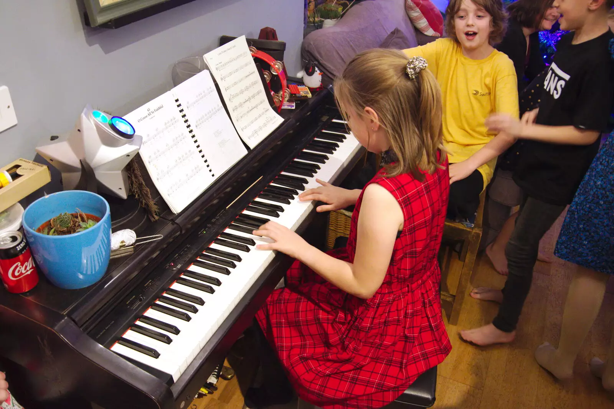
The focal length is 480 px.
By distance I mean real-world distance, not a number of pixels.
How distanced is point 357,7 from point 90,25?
7.26 ft

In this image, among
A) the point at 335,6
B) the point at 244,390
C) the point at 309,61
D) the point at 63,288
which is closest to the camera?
the point at 63,288

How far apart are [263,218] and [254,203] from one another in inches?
4.0

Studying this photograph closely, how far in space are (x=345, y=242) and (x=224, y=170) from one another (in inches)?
24.8

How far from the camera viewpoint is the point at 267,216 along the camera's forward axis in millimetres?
1657

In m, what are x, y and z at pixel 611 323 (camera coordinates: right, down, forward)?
(1.60, 0.63, 2.50)

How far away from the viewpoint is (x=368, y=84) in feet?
4.42

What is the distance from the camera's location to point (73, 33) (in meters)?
1.39

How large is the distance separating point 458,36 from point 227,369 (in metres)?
1.86

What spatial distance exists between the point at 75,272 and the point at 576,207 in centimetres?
168

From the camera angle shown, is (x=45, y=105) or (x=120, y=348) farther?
(x=45, y=105)

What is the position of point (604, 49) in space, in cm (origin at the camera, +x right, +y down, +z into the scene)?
(105, -55, 167)

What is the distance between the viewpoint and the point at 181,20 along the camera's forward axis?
1.79m

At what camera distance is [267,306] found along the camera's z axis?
1.67 metres

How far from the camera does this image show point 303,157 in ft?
6.56

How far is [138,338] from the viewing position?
1.21m

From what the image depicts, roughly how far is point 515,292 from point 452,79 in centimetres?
103

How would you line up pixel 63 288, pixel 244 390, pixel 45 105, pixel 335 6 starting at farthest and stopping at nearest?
pixel 335 6 → pixel 244 390 → pixel 45 105 → pixel 63 288

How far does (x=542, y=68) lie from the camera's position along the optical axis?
8.82 feet

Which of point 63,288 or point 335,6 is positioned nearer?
point 63,288

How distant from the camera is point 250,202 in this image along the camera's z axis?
1.70m

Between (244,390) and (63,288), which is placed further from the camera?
(244,390)

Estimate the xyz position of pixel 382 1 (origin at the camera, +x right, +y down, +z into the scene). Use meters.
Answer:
(0.54, -1.46, 3.43)
